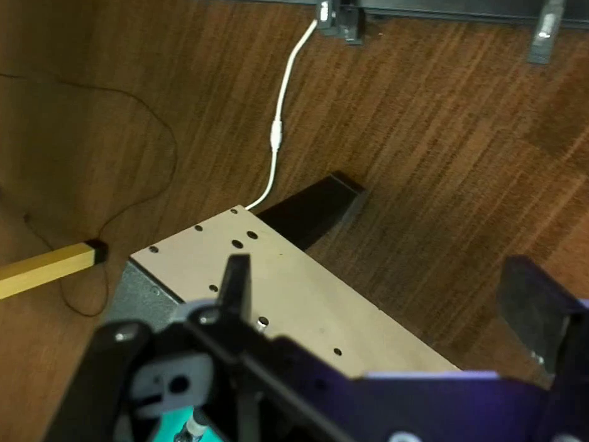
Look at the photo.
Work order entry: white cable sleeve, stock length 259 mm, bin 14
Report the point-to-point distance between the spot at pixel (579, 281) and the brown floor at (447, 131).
0.45 meters
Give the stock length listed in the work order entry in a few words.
259 mm
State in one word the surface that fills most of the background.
Floor
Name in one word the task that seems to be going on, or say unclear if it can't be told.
Unclear
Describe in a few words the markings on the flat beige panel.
Small dark round holes
